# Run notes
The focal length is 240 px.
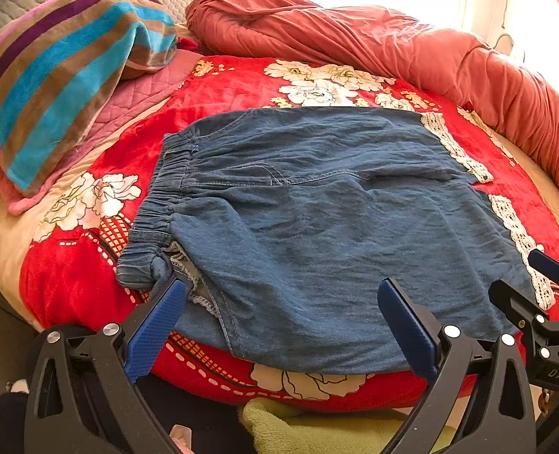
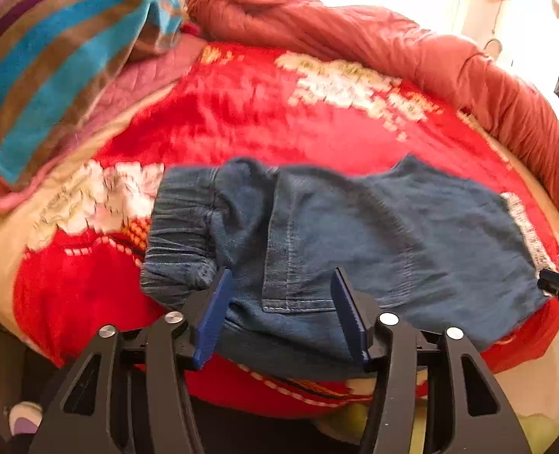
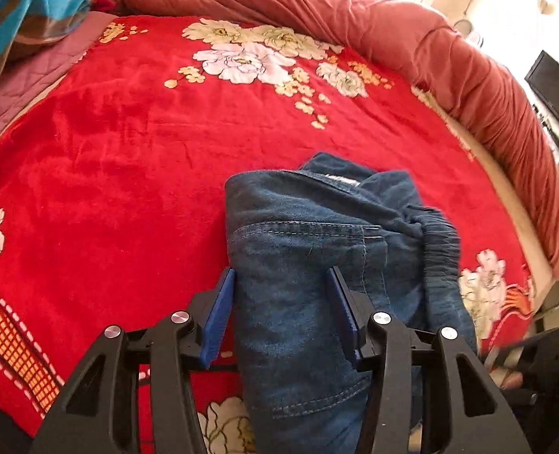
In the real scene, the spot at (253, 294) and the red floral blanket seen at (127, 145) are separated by 17.0 cm, point to point.
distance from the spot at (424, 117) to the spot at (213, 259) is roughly 51.4 cm
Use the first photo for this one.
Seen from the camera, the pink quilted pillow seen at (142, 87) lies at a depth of 39.0 cm.
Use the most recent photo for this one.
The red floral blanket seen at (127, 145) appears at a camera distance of 16.7 cm.
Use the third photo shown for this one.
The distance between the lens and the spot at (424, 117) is 40.3 cm.
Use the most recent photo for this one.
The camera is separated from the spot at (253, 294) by 10.7 cm.
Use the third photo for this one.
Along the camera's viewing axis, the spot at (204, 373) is 10.6 cm out.
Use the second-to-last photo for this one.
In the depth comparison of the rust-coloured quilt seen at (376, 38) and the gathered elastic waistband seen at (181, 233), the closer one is the gathered elastic waistband.
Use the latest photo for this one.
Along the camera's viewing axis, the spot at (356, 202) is 13.3 cm out.
